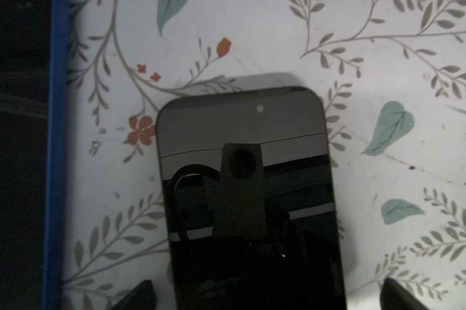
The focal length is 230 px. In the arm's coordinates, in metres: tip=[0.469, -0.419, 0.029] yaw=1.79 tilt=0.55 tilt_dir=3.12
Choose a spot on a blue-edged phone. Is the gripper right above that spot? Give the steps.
Blue-edged phone: at (5, 6)
Where the gripper would land: (266, 290)
Offset right in the image ~ -0.099 m
Offset up in the image ~ 0.105 m
Image right, in the arm's axes = (cos(yaw), sin(yaw)) = (cos(1.79), sin(1.79)) = (-0.217, 0.976)
Image up, in the arm's axes = (-sin(yaw), cos(yaw)) = (-0.976, -0.217)
Move = offset right * image right + offset up * image up = -0.099 * (-0.217, 0.976) + 0.105 * (-0.976, -0.217) = (-0.081, -0.119) m
Goal = tip + move = (0.469, -0.419) + (-0.081, -0.119) = (0.388, -0.538) m
Distance to move = sqrt((-0.081)**2 + (-0.119)**2) = 0.144 m
Lined up (within 0.02 m)? 0.144 >= 0.02, so no
